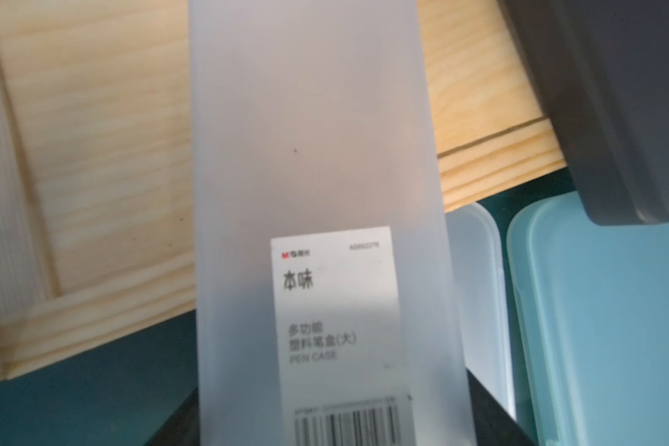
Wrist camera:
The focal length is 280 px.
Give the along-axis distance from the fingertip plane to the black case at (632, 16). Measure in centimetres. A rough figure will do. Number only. 6
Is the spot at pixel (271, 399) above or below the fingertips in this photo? below
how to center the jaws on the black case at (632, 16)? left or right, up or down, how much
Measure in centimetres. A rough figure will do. 10 right and 10 up
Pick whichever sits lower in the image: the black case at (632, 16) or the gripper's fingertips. the gripper's fingertips
